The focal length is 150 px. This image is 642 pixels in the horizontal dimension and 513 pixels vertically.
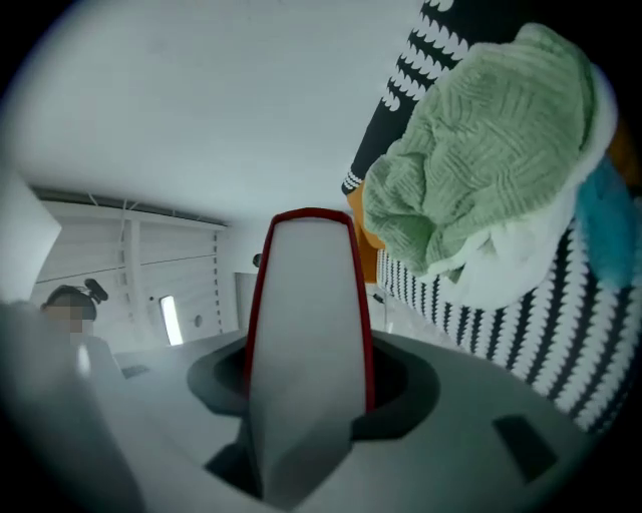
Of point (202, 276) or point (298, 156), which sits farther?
point (202, 276)

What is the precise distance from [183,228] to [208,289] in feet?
4.31

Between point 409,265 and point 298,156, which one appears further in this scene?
point 298,156

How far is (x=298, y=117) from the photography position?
39.3 cm

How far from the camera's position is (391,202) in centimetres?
40.0

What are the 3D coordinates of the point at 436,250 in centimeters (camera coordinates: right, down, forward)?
(35.7, -2.0, 37.2)

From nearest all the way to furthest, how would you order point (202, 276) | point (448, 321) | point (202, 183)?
1. point (448, 321)
2. point (202, 183)
3. point (202, 276)

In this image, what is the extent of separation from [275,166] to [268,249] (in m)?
0.84

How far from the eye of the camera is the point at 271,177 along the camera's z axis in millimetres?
901

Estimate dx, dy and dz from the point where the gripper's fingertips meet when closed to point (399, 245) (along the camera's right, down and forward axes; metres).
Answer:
(0.290, -0.092, 0.356)

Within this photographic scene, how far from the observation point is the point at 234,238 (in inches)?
115.39

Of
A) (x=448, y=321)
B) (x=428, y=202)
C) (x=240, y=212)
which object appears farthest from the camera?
(x=240, y=212)

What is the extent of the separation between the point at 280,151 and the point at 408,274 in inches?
31.46

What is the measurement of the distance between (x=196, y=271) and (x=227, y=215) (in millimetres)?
1145

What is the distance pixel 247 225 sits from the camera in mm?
2868

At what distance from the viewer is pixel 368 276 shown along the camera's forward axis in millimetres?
1040

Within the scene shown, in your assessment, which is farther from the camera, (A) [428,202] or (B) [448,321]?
(B) [448,321]

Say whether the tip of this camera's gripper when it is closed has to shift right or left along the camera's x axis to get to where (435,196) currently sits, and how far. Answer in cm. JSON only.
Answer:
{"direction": "right", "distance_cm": 29.8}

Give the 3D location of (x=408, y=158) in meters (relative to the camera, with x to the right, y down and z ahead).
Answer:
(0.236, -0.247, 0.303)

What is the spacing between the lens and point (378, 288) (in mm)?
1826

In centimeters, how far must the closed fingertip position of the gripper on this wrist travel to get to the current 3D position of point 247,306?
378.3

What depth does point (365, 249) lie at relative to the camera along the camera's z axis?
1.00 meters

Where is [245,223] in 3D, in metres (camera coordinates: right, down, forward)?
(-1.375, -0.682, 2.867)

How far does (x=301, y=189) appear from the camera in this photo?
114.6 centimetres

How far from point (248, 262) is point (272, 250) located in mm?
3186

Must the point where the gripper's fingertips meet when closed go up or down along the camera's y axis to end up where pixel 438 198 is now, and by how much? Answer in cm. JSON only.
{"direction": "up", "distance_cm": 19.3}

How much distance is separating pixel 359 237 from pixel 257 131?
32.25 inches
